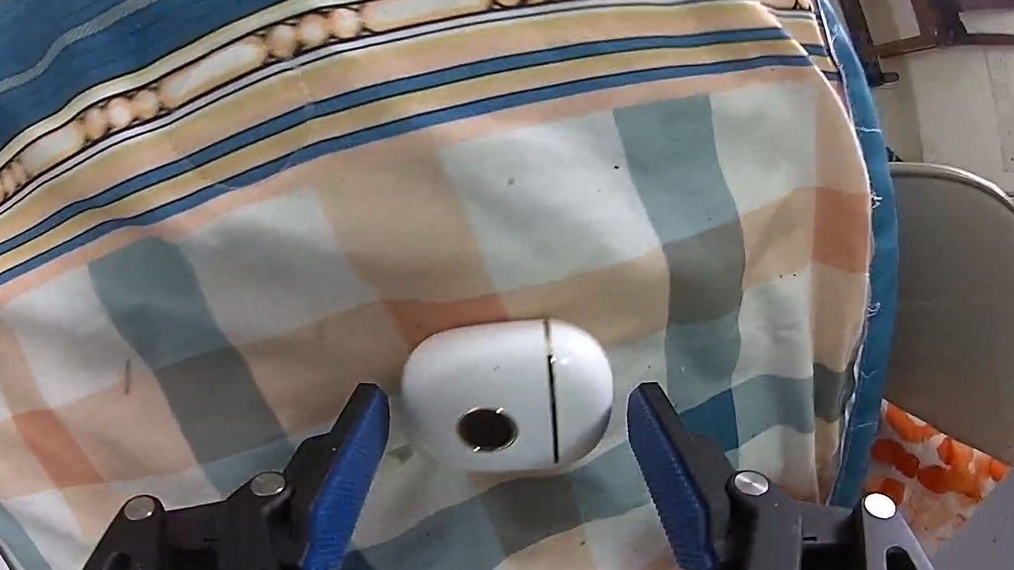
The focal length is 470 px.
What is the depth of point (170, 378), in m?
0.098
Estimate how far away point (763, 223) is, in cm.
12.7
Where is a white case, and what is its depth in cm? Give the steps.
Pixel: (507, 407)
Edges: (404, 408), (613, 391)
Span in pixels = sqrt((613 - 404)**2 + (408 - 391)**2) = 210 px
Actual span ~ 4.9 cm
Depth = focal length * actual span / span in pixels = 470 * 4.9 / 210 = 11.0 cm
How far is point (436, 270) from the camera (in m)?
0.108
